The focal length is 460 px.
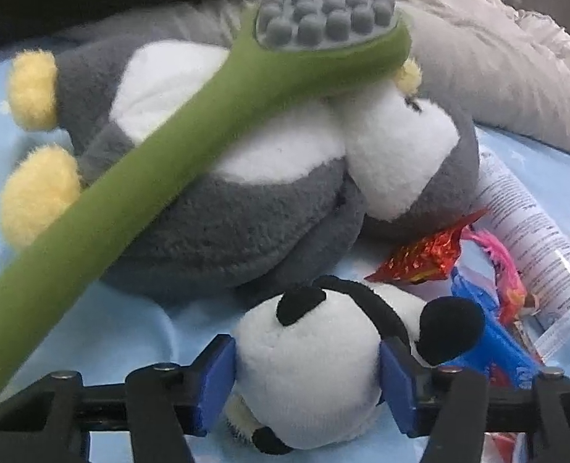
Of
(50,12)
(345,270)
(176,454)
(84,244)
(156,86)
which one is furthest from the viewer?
(50,12)

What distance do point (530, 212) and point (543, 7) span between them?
1931 millimetres

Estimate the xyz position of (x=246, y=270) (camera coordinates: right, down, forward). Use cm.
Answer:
(-1.9, 1.9, 22.3)

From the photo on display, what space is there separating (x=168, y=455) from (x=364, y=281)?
0.24 metres

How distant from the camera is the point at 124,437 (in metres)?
0.18

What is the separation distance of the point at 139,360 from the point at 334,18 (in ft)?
0.65

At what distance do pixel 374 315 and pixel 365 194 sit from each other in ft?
0.42

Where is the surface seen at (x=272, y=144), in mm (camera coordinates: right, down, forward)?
(-6, -44, 230)

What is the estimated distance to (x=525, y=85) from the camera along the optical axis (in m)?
0.52

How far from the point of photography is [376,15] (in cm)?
23.8

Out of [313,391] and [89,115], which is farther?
[89,115]

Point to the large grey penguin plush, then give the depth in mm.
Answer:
(236, 160), 214 mm

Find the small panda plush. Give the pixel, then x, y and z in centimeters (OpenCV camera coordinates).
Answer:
[310,376], at (0.8, 4.6, 14.2)

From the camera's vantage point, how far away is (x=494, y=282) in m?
0.30

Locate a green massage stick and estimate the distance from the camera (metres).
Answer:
(125, 173), 0.177 metres

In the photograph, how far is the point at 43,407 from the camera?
0.273ft

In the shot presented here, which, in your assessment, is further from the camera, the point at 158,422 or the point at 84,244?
the point at 84,244

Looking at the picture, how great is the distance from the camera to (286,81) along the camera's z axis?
222mm

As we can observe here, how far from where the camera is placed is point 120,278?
0.665ft

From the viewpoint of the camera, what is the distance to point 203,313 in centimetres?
24.0
